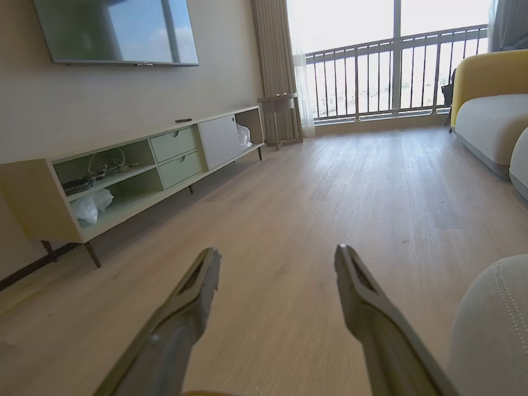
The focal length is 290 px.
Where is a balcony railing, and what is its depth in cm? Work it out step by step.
Location: (359, 90)
Edges: (394, 38), (406, 112)
Size in pixels = √((406 - 394)² + (112 - 38)²) = 75 px
True size ≈ 78.0 cm
Depth = focal length × true size / size in pixels = 290 × 78.0 / 75 = 301.6 cm
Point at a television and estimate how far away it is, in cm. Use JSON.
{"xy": [119, 32], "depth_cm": 157.5}
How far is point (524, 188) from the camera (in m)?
1.179
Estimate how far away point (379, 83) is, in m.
3.164
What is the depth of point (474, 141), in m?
1.770
